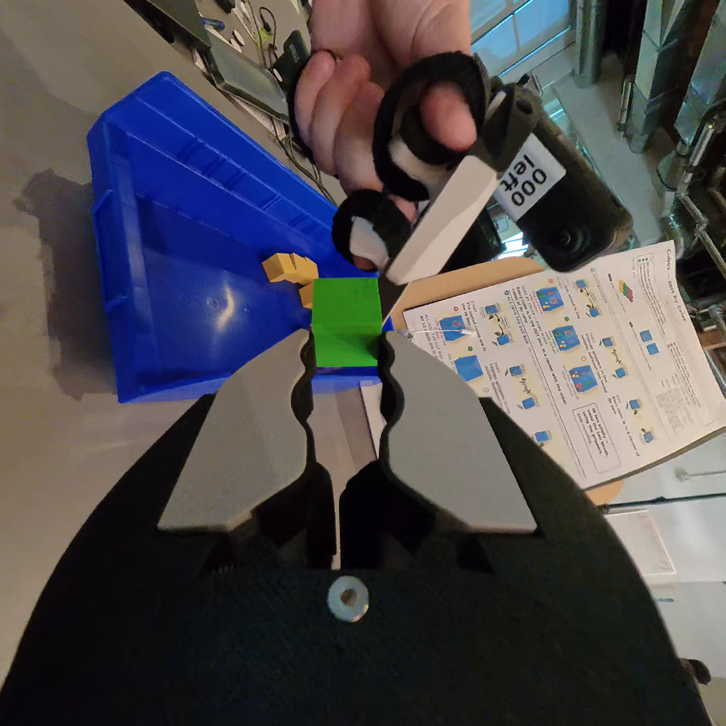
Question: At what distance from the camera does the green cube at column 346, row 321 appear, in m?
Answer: 0.120 m or so.

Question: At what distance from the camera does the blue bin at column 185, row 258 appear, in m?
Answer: 0.315 m or so.

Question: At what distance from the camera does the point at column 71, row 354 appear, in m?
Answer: 0.214 m or so.

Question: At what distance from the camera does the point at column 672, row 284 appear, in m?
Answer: 0.549 m or so.

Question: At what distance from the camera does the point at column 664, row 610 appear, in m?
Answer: 4.884 m or so.

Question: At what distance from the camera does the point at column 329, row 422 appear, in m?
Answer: 0.435 m or so.

